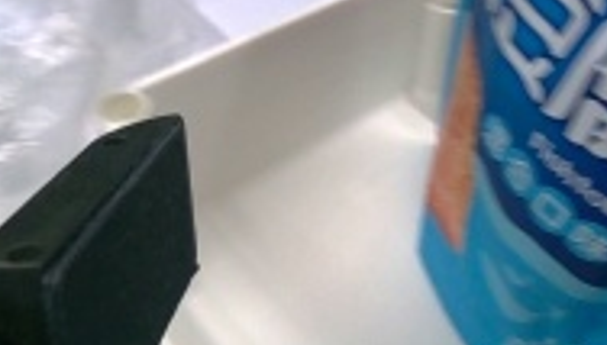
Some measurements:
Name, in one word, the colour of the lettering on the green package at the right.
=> Blue-package.
How far away from the viewer does the spot at pixel x=531, y=282 sit, in millimetres? Roughly is fine. Use a full sentence.
=> The spot at pixel x=531, y=282 is at a depth of 215mm.
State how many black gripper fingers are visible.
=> Just one.
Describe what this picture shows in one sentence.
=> A blurry close-up shows a blue package with white lettering on the right, a white plastic tray or bin behind it, and a black gripper finger at the lower left.
